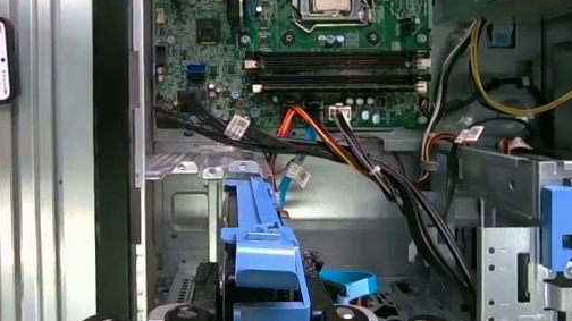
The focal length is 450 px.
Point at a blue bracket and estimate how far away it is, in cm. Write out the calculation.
Pixel: (568, 205)
Edges: (568, 186), (568, 262)
Apparent span = 262 - 186 = 76 px
True span ≈ 4.2 cm
Depth = focal length * true span / apparent span = 450 * 4.2 / 76 = 24.9 cm
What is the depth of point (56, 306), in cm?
42.1
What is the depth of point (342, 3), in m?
0.393
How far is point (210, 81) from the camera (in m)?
0.398
